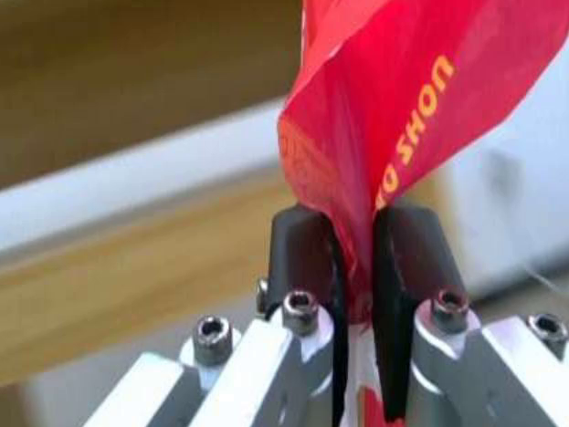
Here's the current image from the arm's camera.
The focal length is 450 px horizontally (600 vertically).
Between the spot at pixel (x=93, y=49) and the spot at pixel (x=466, y=209), the one that comes first in depth is the spot at pixel (x=93, y=49).
Of the spot at pixel (x=363, y=203) and the spot at pixel (x=74, y=339), the one sitting further away is the spot at pixel (x=74, y=339).
The direct distance between the spot at pixel (x=74, y=339) and the spot at pixel (x=142, y=38) works out to 281 millimetres.
From where the picture was taken, the spot at pixel (x=169, y=25) is about 564 millimetres away.
